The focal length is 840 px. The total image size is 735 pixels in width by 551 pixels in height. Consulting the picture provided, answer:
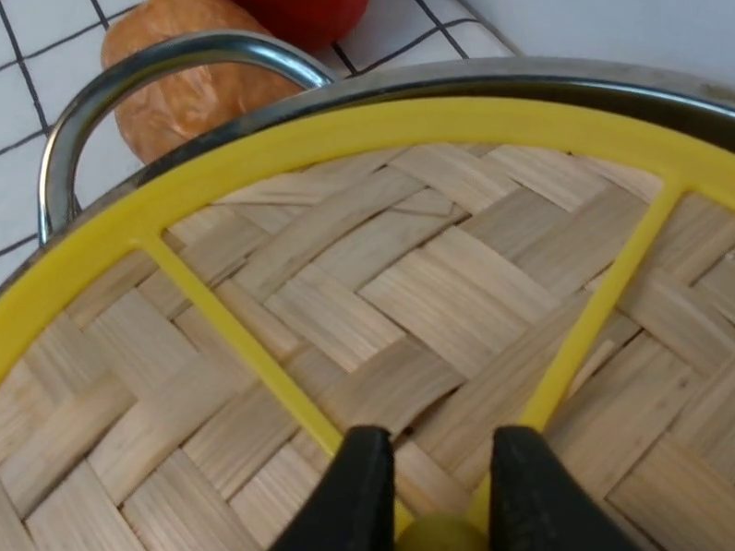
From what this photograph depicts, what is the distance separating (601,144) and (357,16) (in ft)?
0.565

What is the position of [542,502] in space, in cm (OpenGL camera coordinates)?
(1.9, -2.5, -9.1)

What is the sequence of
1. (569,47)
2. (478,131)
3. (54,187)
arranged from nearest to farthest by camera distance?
(478,131) < (54,187) < (569,47)

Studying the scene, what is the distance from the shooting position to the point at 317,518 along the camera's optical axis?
0.295ft

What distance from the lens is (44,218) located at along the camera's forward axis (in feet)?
0.770

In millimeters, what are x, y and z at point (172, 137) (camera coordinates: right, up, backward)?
(-62, 44, -270)

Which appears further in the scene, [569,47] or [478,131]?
[569,47]

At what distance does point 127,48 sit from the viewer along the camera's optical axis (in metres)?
0.283

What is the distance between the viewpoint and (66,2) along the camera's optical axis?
0.413 meters

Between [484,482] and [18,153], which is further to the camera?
[18,153]

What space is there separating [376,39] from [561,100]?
14.6 centimetres

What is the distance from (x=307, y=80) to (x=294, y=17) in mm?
85

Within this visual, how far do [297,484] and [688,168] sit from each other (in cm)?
10.2

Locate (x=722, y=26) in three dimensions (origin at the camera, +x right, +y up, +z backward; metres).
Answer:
(0.095, 0.067, -0.221)

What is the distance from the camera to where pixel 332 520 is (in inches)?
3.51

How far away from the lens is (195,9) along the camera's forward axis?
11.07 inches

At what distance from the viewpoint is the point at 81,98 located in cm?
23.6

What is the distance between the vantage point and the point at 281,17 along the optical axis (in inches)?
12.24

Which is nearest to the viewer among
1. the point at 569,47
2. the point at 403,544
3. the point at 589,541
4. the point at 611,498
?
the point at 589,541

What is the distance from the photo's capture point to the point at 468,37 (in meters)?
0.329

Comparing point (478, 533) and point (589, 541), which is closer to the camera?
point (589, 541)

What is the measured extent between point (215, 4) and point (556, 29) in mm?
118

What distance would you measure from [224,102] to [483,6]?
12.5 cm
